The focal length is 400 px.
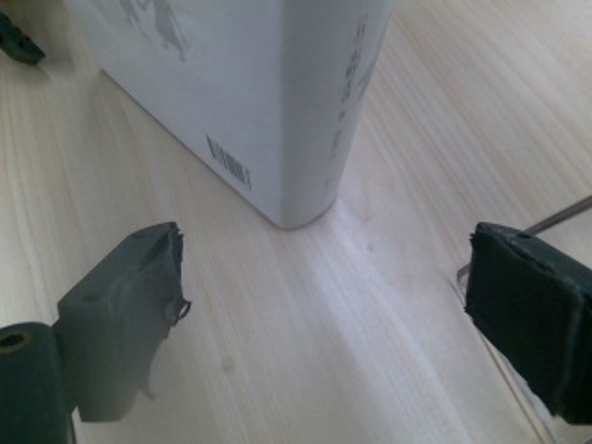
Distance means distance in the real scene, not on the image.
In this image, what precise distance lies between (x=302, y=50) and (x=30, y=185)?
17.3 centimetres

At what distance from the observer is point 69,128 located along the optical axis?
0.217 metres

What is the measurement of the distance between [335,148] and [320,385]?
0.326 ft

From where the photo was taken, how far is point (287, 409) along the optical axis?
0.167 meters

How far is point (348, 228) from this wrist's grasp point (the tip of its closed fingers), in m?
0.089

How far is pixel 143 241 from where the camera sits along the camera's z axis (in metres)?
0.087

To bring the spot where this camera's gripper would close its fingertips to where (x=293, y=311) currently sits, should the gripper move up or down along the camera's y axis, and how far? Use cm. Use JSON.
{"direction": "down", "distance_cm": 3.4}

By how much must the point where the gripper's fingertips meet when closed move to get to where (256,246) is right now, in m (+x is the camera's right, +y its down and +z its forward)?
(-0.026, 0.006, 0.082)

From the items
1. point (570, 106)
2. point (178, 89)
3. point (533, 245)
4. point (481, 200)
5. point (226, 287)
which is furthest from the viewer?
point (570, 106)

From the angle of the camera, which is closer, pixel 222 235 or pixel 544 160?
pixel 222 235

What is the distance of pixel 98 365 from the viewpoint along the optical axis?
0.067 metres

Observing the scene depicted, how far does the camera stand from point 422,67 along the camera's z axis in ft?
0.793

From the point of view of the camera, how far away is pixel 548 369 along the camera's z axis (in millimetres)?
75

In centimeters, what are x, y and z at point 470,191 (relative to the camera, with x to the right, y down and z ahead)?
(9.1, -1.6, 21.1)

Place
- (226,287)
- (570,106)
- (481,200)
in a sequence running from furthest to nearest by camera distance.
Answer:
(570,106) → (481,200) → (226,287)

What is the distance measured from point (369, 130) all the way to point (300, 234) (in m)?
0.073

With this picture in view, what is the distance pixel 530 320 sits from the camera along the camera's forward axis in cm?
7.8

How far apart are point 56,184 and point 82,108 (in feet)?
0.159

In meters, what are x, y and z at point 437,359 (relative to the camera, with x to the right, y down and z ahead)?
(0.062, 0.061, 0.178)

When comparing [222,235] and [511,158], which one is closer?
[222,235]

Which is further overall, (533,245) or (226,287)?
(226,287)

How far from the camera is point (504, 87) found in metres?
0.238

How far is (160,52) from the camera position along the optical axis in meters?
0.149

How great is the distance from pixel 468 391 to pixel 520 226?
0.283 ft

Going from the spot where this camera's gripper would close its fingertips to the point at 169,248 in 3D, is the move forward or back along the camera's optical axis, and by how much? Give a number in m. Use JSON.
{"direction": "back", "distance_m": 0.022}

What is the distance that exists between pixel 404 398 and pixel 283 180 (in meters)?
0.105

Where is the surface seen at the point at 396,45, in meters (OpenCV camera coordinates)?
(0.062, -0.109, 0.248)
